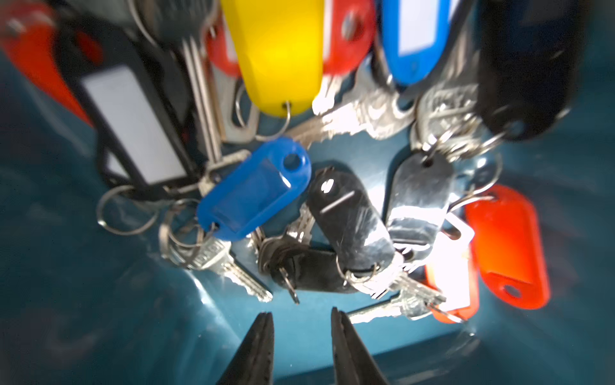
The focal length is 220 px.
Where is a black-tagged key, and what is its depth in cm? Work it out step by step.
Location: (347, 217)
Endpoints: (324, 234), (374, 207)
Span in pixels = √((374 - 324)² + (234 - 207)²) = 57 px
True span ≈ 2.2 cm
Depth = focal length × true span / span in pixels = 220 × 2.2 / 57 = 8.5 cm
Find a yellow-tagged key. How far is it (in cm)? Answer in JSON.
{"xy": [276, 28], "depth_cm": 5.1}
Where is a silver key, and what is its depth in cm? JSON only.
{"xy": [214, 258], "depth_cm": 9.3}
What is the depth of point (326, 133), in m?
0.074
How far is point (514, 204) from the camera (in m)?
0.076
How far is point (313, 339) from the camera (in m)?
0.124
